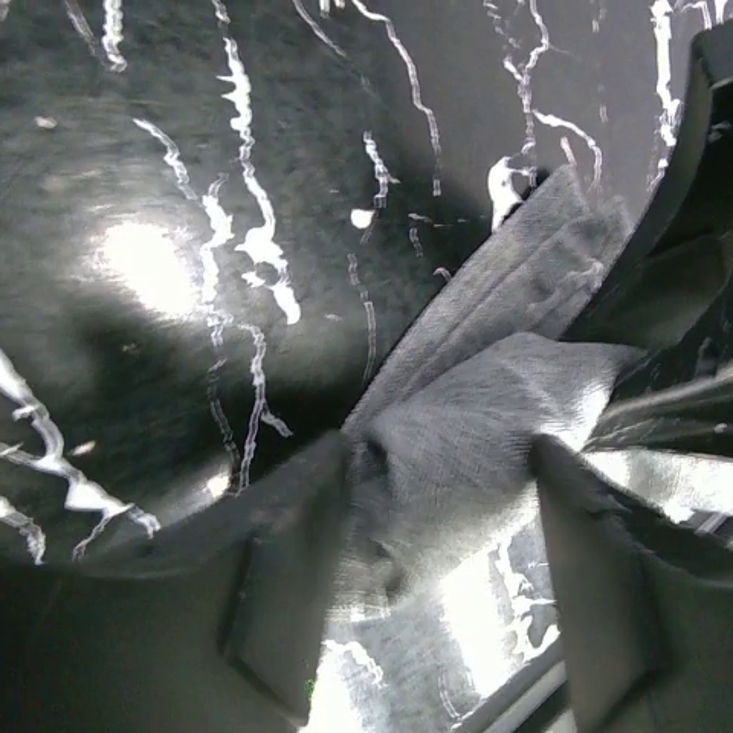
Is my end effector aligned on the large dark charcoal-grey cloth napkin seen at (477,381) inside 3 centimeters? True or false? true
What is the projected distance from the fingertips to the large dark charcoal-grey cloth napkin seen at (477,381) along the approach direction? 3.0 centimeters
